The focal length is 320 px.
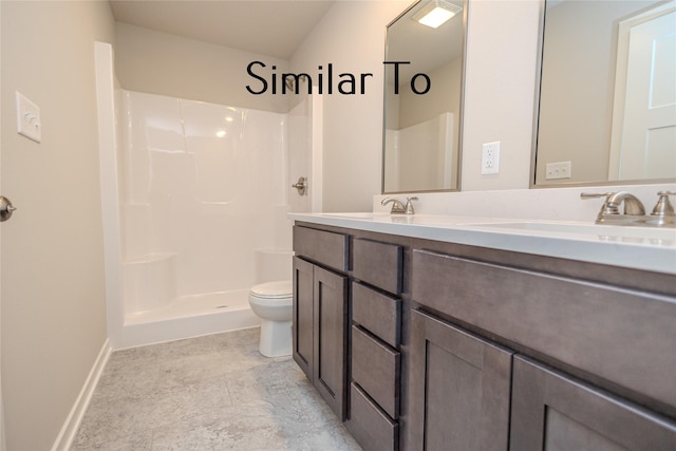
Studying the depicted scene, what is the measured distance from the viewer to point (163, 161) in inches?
107

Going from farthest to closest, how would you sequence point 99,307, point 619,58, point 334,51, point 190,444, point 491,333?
point 334,51 → point 99,307 → point 190,444 → point 619,58 → point 491,333

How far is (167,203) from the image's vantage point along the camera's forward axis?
275 cm

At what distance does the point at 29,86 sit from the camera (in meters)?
0.99

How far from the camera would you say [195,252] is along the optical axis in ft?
9.44

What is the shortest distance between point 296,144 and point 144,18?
148cm

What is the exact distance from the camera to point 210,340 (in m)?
2.19

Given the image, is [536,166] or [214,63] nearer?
[536,166]

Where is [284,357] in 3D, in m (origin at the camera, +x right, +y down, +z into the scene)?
(-0.32, 0.80, 1.94)

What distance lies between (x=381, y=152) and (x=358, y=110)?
384 millimetres

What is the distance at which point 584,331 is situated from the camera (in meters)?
0.44

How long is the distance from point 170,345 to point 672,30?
8.73 ft

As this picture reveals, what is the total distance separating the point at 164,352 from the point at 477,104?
87.0 inches

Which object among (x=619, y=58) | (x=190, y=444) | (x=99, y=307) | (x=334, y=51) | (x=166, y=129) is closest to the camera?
(x=619, y=58)

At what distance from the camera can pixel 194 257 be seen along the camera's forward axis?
287cm

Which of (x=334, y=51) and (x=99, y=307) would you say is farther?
(x=334, y=51)

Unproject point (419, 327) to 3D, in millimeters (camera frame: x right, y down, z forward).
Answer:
(193, 242, 756)

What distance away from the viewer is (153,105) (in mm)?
2670

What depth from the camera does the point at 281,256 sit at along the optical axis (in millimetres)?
2949

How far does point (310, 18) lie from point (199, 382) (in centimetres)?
257

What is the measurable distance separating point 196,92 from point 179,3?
2.34 feet

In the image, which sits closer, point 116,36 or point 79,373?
point 79,373

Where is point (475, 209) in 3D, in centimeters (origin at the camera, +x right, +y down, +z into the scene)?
(53, -6, 124)
